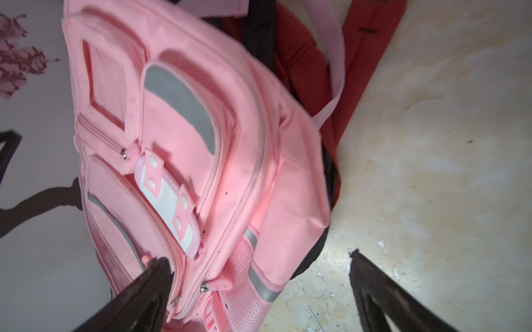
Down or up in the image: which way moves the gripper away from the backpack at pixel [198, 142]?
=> Down.
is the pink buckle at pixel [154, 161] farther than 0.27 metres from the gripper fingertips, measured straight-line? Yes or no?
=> No.
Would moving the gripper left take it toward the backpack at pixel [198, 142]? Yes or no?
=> Yes.
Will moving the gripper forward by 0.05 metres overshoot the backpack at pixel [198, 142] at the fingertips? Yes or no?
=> No.
